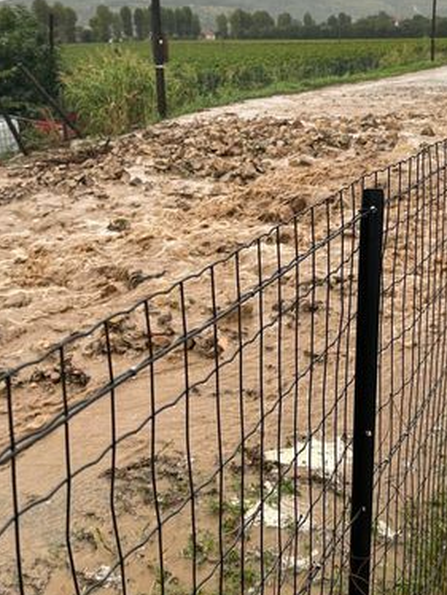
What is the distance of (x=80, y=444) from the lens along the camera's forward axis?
3715mm

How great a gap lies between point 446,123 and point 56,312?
28.6ft

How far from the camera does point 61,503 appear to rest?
320 centimetres

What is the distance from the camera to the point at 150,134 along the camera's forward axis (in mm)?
12210

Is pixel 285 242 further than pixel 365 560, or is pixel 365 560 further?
pixel 285 242

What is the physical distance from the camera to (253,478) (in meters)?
3.27

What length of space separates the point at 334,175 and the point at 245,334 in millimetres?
4290

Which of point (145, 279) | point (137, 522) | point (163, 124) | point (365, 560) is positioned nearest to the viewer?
point (365, 560)

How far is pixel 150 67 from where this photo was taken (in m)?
16.5

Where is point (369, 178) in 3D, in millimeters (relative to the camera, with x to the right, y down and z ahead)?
(1719, -1395, 8327)

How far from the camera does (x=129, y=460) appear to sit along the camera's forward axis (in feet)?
11.4

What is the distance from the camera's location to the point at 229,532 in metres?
2.92

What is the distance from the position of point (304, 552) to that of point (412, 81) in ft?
65.6

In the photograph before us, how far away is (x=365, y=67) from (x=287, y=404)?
32.9 metres

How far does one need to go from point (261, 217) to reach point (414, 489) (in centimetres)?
454

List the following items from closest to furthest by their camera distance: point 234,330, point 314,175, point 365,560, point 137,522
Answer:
point 365,560, point 137,522, point 234,330, point 314,175

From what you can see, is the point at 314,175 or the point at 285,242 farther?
the point at 314,175

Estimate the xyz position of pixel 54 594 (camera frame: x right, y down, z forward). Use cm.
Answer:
(-60, 106, 272)

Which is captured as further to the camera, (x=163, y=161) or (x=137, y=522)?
(x=163, y=161)

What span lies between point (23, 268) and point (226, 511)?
3.78 m

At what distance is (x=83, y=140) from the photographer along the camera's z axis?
12828 mm

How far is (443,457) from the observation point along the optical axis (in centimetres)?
270

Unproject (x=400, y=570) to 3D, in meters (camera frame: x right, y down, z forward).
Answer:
(0.65, 0.99, 2.71)
